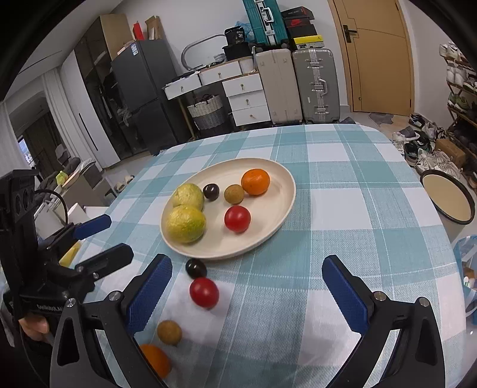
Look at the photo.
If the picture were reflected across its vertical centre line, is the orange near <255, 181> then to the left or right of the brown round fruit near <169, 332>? Left
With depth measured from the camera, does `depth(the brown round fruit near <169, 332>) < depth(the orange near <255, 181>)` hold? Yes
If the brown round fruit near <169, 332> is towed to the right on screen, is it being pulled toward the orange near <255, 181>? Yes
